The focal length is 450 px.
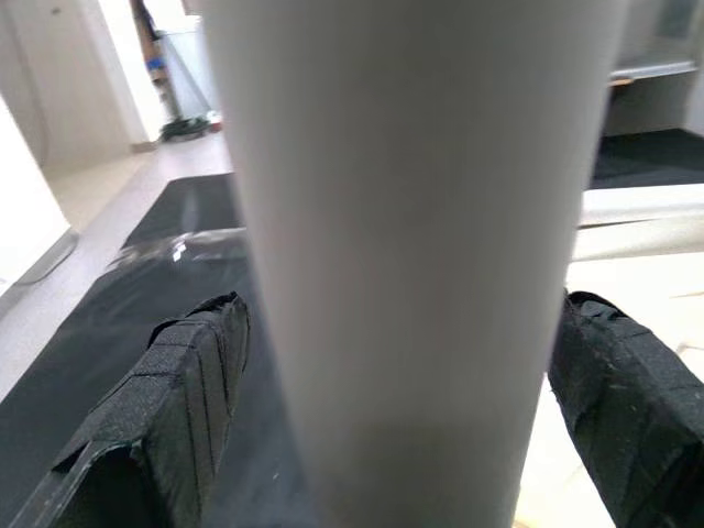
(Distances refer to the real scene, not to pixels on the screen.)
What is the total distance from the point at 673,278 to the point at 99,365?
451mm

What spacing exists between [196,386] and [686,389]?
75 millimetres

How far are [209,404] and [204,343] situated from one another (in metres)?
0.011

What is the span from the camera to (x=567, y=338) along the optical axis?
84 millimetres

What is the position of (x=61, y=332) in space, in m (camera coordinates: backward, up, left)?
(-0.391, -0.070, 0.264)

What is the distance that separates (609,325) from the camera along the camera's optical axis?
79 mm

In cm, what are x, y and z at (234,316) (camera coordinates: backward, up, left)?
(-9.3, -1.3, 2.5)

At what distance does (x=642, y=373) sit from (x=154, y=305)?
418 millimetres

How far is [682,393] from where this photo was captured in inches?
2.48

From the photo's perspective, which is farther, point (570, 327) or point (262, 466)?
point (262, 466)

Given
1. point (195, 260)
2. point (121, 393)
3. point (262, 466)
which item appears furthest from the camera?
point (195, 260)

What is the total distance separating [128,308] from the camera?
1.353 feet

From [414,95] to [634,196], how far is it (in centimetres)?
40.1

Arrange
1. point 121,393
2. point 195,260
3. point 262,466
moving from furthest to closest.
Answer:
1. point 195,260
2. point 262,466
3. point 121,393

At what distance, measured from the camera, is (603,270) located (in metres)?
0.335

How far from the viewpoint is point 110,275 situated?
464 mm

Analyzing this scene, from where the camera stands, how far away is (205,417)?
0.076 meters

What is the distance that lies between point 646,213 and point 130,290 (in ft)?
1.564

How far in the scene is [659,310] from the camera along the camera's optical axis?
0.322 meters

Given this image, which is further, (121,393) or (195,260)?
(195,260)

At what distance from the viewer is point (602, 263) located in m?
0.340

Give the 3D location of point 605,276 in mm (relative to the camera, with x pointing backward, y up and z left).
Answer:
(-333, -17, -191)

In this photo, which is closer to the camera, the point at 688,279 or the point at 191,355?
the point at 191,355
